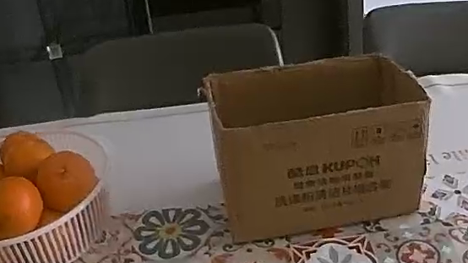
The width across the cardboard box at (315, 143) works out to 0.23 m.
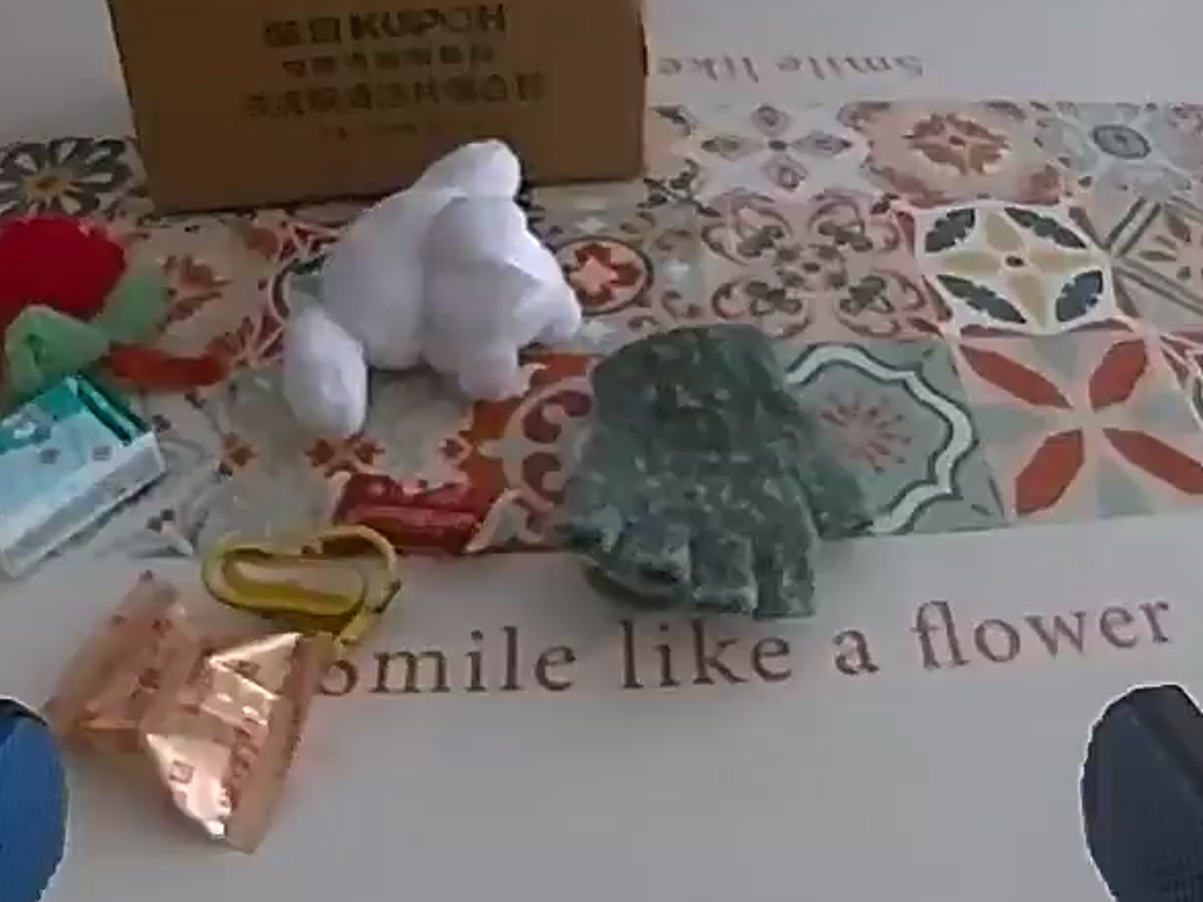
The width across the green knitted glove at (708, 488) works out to 0.09 m.
